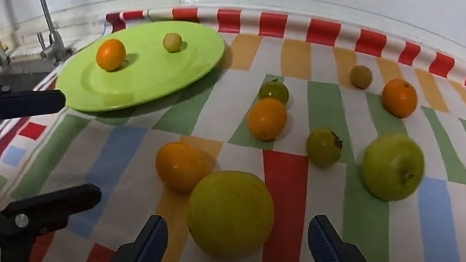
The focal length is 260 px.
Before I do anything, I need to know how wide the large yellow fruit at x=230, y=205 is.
4.5 centimeters
